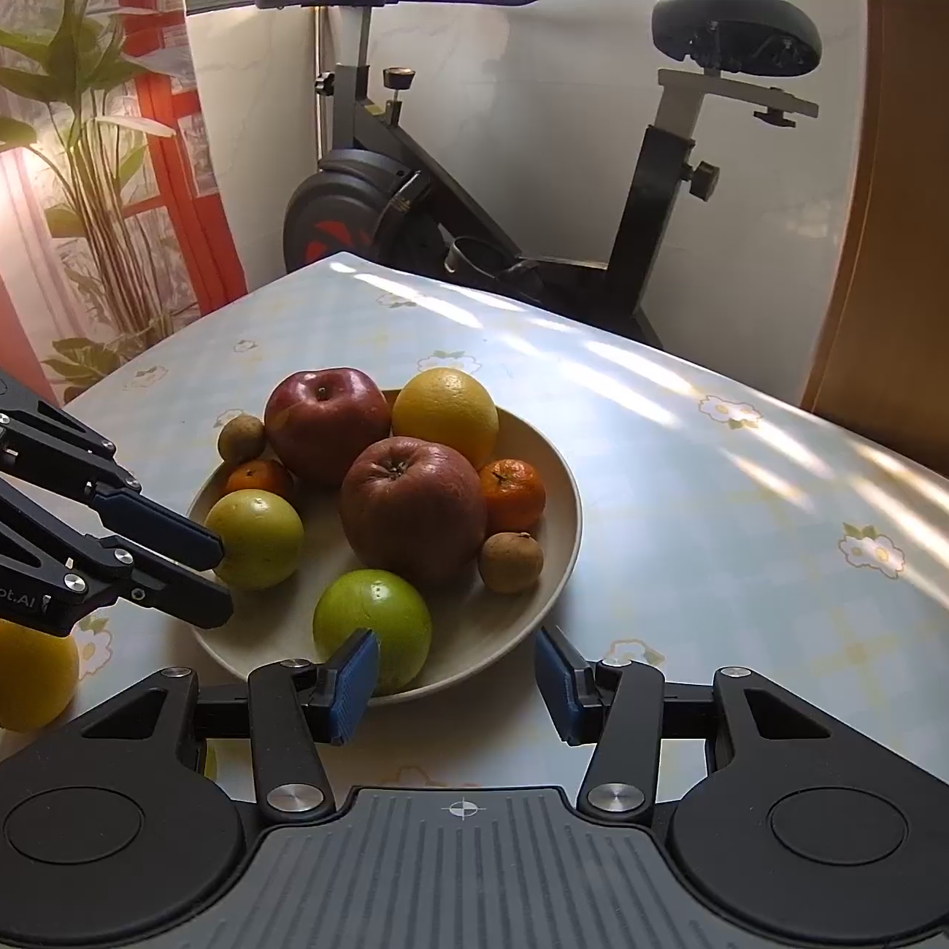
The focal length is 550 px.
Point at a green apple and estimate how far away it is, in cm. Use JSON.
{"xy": [256, 541], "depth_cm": 22.6}
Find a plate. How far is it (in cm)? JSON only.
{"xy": [565, 497], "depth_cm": 25.3}
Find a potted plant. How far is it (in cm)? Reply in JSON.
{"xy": [95, 147], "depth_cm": 51.7}
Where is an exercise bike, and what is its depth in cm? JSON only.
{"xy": [409, 198], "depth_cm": 81.2}
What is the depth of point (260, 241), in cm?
113.6
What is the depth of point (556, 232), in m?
1.019
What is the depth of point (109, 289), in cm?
65.4
